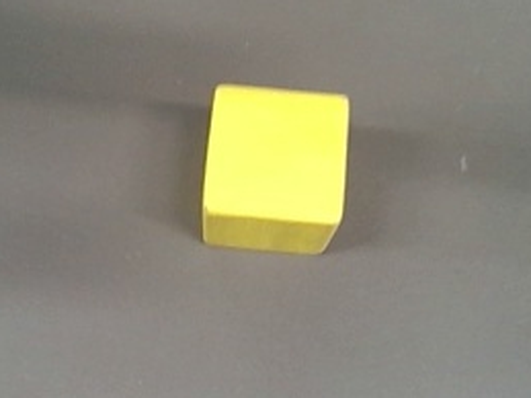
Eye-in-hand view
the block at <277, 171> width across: 51 mm
